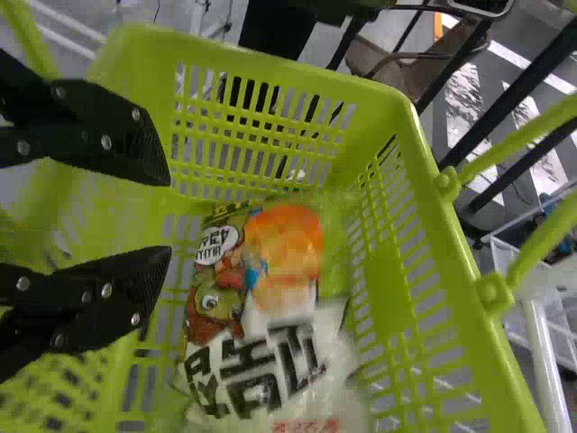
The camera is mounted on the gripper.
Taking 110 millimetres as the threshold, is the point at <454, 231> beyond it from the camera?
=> yep
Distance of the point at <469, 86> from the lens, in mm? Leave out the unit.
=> 3136
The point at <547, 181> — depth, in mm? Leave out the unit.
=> 2557
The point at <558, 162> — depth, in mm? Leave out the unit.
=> 2837
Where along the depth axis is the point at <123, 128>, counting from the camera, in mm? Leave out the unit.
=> 142
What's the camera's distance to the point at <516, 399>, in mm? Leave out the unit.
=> 161
